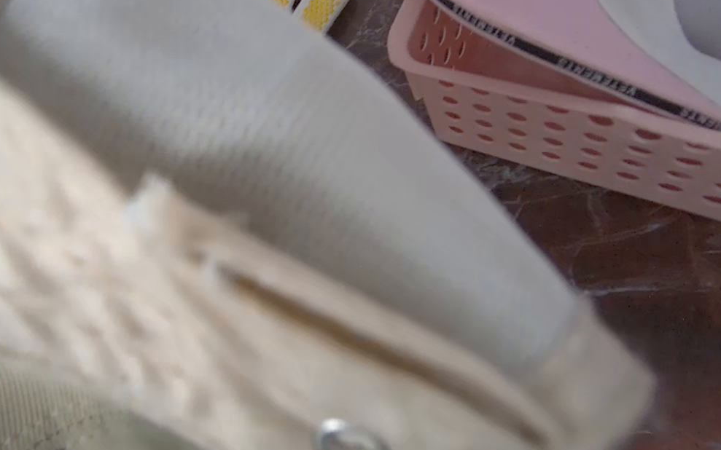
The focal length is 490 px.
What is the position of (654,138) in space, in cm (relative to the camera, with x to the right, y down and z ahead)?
(10.2, -3.1, 21.5)

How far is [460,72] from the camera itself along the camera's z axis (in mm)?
226

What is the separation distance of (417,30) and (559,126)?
7.1 centimetres

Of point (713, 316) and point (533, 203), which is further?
point (533, 203)

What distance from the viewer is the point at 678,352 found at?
0.841 feet

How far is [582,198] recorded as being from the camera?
0.28 metres

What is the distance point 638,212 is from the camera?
0.28 metres

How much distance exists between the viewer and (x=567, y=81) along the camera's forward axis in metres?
0.24

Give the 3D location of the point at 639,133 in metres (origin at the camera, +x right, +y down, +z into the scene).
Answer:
(0.098, -0.033, 0.216)

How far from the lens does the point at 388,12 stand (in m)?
0.35

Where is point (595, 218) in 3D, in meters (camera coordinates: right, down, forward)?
(0.107, -0.004, 0.279)

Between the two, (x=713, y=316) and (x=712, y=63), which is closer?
(x=712, y=63)

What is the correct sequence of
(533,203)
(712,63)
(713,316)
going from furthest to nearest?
1. (533,203)
2. (713,316)
3. (712,63)

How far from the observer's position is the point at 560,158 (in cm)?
26.4

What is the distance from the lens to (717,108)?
0.697 ft

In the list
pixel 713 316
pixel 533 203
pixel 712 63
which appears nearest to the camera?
pixel 712 63

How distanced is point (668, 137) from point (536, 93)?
44mm

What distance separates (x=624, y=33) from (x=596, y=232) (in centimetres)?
8.8

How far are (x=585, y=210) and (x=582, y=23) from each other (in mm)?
92

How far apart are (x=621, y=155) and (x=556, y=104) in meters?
0.04

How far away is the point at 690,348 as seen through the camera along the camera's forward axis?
25.6 cm

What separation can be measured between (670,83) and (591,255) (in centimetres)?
8.7
